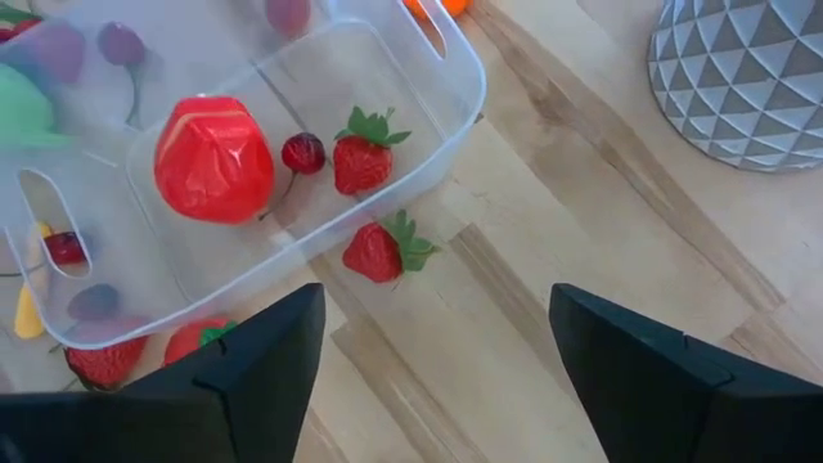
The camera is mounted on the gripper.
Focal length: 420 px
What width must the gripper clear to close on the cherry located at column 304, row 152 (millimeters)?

24 millimeters

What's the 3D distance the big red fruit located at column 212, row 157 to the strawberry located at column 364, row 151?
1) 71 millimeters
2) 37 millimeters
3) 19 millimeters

1) 71 millimeters

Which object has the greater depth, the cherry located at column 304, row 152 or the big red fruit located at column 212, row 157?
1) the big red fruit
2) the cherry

2) the cherry

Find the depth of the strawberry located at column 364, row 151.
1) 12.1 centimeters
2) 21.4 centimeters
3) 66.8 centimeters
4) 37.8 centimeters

2) 21.4 centimeters

